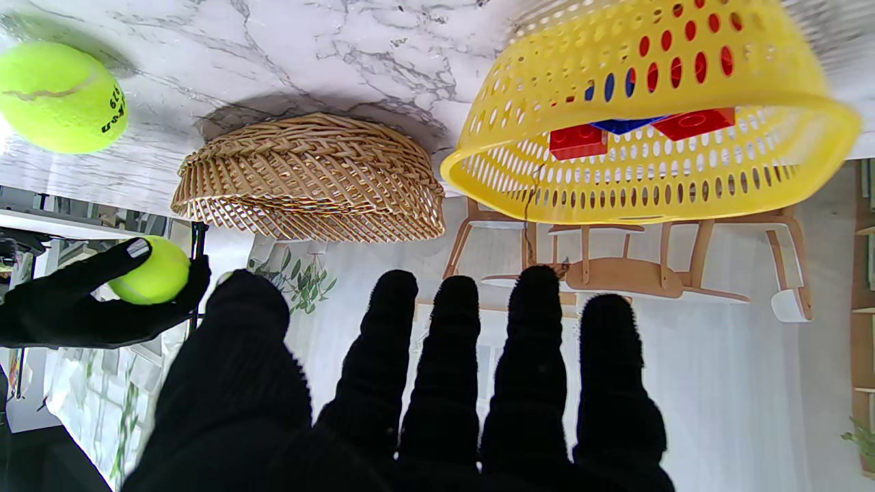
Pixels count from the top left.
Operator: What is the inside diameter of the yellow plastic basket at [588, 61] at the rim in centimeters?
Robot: approx. 16.9 centimeters
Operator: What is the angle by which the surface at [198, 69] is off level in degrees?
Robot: approx. 0 deg
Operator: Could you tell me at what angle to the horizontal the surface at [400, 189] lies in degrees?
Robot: approx. 88 deg
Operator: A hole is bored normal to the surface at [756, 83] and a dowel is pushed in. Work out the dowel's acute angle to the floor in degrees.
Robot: approx. 20 deg
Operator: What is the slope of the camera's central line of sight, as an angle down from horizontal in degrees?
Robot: approx. 8 deg
